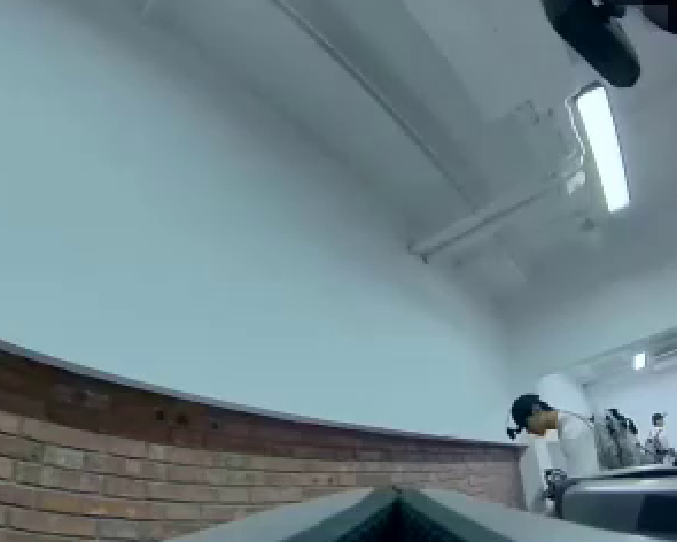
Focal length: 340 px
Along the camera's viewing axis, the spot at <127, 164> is 1.2 m out.
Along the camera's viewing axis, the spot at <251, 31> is 1.8 m out.
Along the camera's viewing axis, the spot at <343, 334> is 1.7 m out.
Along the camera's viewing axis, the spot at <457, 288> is 3.0 m out.
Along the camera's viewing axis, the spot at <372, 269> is 2.1 m out.
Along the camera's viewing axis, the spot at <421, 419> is 1.8 m out.
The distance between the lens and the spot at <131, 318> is 1.0 m.
